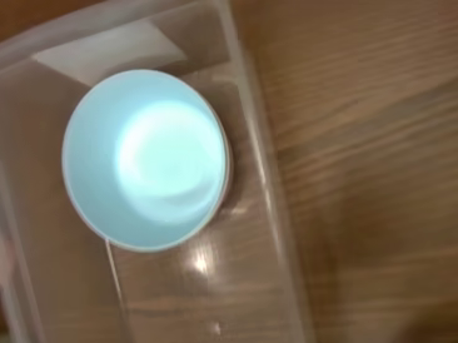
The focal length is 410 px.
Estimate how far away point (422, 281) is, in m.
0.293
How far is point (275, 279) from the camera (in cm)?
31.6
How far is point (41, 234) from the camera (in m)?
0.282
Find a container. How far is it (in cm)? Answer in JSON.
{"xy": [109, 306], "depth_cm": 34.3}
